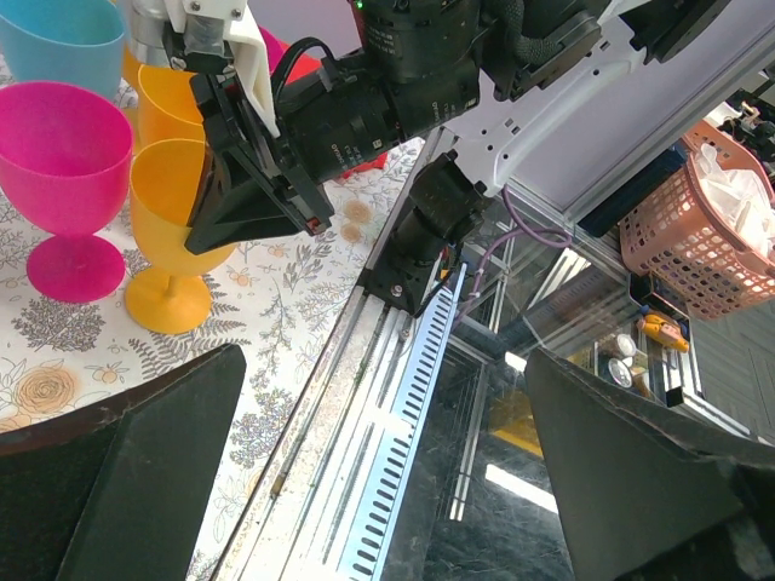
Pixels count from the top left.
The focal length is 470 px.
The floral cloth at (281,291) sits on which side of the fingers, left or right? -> Left, that's it.
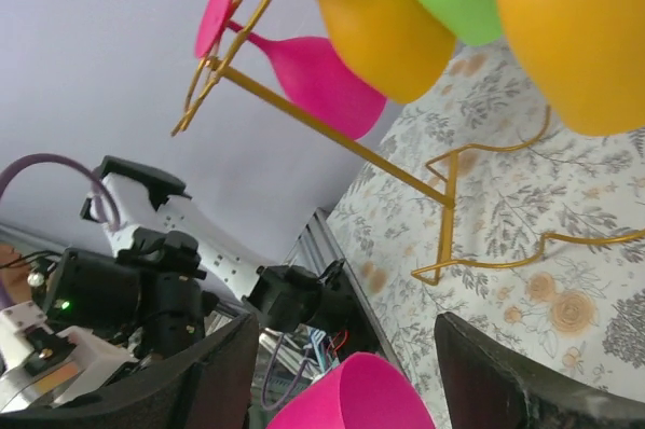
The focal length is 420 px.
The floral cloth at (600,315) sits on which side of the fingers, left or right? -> Right, that's it.
